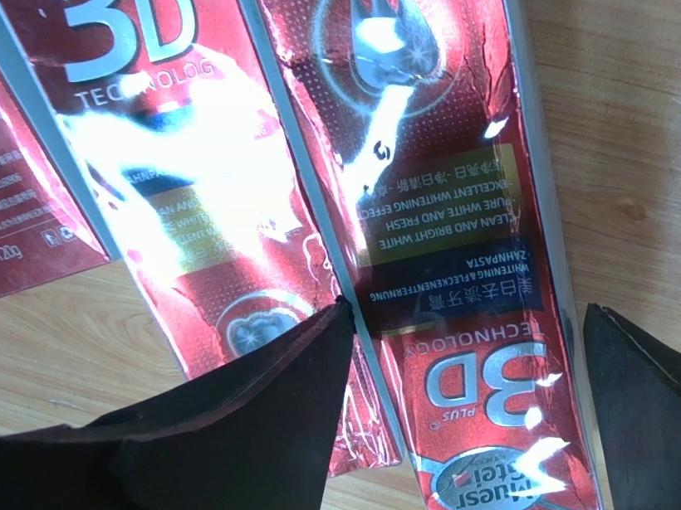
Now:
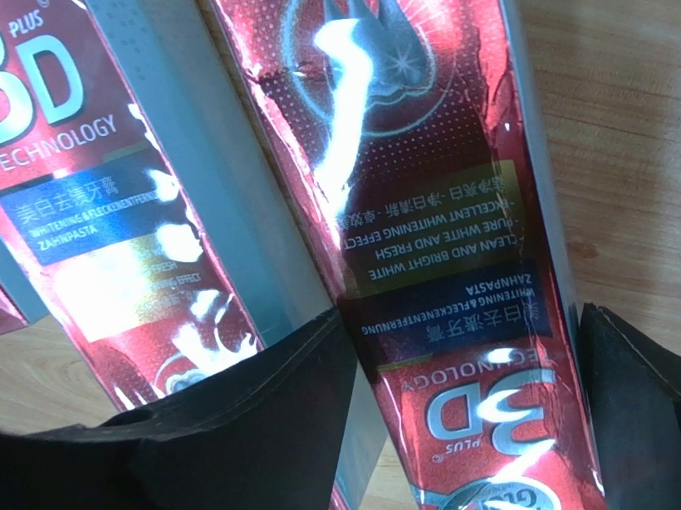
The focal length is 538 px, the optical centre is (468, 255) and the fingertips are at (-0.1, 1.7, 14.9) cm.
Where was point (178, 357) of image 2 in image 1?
[242, 299]
